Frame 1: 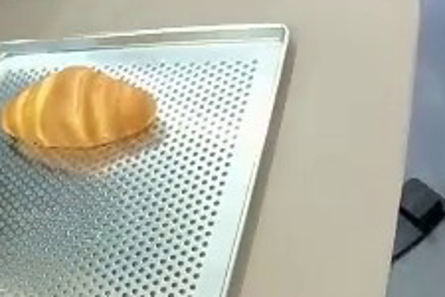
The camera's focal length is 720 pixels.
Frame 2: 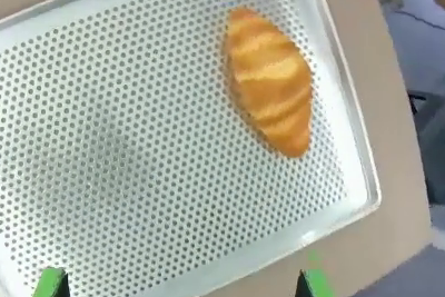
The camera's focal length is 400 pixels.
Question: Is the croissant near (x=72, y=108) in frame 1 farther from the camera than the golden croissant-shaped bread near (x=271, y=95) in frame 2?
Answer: Yes

